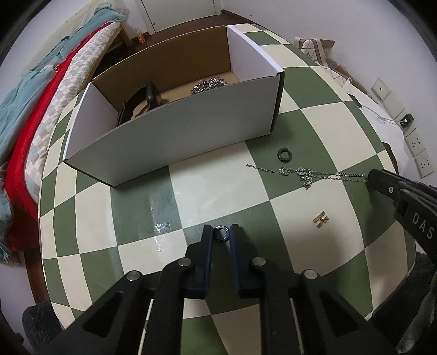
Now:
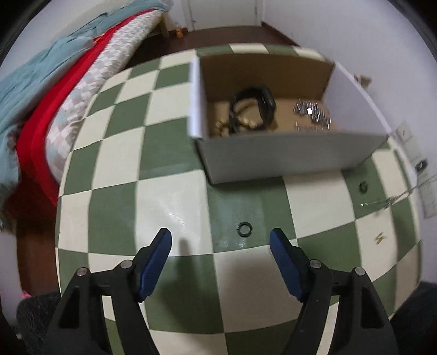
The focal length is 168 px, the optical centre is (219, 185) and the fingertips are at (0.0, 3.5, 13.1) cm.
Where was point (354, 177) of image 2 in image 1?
[269, 144]
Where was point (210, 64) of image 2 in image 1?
[106, 78]
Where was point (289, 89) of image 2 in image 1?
[192, 72]
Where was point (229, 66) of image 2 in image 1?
[128, 72]
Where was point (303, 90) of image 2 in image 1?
[208, 68]
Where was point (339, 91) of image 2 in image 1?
[237, 52]
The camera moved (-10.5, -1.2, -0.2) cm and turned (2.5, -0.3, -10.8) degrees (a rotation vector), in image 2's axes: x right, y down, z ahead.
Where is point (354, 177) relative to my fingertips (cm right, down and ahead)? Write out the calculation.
Match in image 1: (269, 144)
Lens distortion: too large to triangulate
Estimated depth ≈ 14.9 cm
Right of the camera ≈ 15.8 cm
Down from the camera ≈ -1.0 cm
From the fingertips = (right, down, depth) - fingertips = (15.8, -1.0, 14.9) - (0.0, 3.5, 13.1) = (15.8, -4.5, 1.8) cm
If I closed now, would that point be between the fingertips? no
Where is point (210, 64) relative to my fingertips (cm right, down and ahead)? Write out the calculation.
Match in image 1: (106, 78)
Lens distortion: too large to triangulate
Estimated depth ≈ 14.7 cm
Right of the camera ≈ -1.0 cm
Down from the camera ≈ -13.1 cm
From the fingertips = (right, down, depth) - fingertips = (-1.0, -13.1, 14.7) - (0.0, 3.5, 13.1) = (-1.0, -16.6, 1.6) cm
If I closed now, would that point be between the fingertips? no
